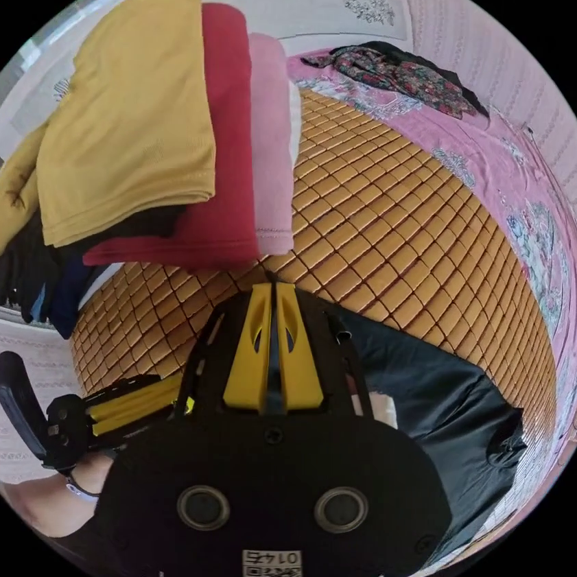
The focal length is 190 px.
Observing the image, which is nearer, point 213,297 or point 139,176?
point 139,176

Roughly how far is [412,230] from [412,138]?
0.234 m

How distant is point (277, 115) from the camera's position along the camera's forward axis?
15.1cm

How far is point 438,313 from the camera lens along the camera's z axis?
0.646ft

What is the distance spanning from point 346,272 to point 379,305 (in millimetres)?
55

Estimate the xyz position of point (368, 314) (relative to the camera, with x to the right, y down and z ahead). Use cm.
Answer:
(9.2, 3.0, 20.8)

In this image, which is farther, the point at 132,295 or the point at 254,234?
the point at 132,295

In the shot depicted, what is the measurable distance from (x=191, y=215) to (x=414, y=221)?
27.4 cm

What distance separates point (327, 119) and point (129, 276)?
48.0 cm

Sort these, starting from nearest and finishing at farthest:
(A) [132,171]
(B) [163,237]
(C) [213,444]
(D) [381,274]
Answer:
(C) [213,444] < (A) [132,171] < (B) [163,237] < (D) [381,274]

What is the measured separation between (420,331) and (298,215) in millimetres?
213

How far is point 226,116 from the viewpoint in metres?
0.117

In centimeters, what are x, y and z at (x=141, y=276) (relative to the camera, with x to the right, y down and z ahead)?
(-24.2, -2.0, 25.9)

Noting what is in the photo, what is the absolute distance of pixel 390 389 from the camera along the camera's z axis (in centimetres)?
18.5

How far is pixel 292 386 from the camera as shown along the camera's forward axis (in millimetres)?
63

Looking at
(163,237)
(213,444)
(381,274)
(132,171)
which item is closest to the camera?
(213,444)

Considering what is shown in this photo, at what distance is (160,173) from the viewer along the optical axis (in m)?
0.112

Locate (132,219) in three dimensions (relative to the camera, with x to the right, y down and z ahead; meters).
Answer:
(-0.144, -0.064, 0.134)

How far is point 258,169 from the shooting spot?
158 millimetres

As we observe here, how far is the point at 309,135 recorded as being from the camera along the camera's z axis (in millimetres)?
282

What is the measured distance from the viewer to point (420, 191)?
0.770ft

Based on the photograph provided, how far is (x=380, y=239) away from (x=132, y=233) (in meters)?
0.289

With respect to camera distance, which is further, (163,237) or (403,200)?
(403,200)
